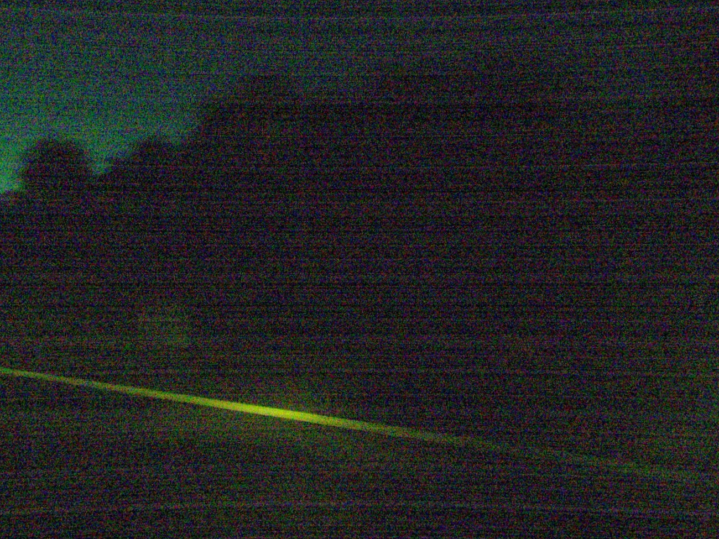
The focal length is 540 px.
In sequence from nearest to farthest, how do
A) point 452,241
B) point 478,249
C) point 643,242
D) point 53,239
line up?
point 643,242 < point 478,249 < point 452,241 < point 53,239

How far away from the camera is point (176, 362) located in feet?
32.9

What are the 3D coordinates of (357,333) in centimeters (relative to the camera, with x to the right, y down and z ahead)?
(-5, 149, 1324)

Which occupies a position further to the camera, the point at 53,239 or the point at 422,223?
the point at 53,239

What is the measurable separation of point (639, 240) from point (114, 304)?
17.0 m

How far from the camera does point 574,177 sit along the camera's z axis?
17.8m

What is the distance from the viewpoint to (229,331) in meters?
15.1

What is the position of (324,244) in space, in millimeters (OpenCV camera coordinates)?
(-1348, -898, 20531)

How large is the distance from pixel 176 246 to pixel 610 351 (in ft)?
64.5

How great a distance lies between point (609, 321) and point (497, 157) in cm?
763

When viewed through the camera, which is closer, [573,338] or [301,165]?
[573,338]

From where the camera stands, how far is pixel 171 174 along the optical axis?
90.4 feet

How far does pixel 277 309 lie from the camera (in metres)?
16.2

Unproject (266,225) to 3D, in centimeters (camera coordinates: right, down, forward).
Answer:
(-413, -187, 2401)

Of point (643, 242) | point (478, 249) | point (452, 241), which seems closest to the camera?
point (643, 242)

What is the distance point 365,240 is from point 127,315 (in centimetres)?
838

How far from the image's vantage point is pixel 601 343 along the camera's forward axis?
34.7ft

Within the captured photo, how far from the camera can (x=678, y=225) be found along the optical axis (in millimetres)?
14322

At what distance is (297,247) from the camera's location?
19742 millimetres

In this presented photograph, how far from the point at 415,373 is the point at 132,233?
24.1m

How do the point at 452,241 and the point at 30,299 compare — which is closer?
the point at 452,241

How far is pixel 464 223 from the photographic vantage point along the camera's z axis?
1832 centimetres

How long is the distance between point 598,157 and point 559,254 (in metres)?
4.20
